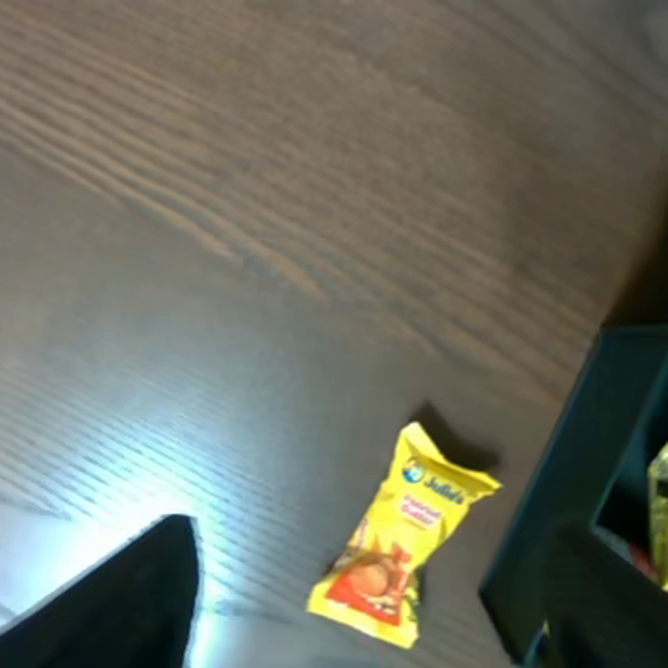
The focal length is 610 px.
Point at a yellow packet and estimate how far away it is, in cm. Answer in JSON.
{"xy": [368, 590], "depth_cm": 33.6}
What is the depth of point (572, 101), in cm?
37.4
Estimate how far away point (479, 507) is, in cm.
36.9
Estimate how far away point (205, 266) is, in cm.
36.2
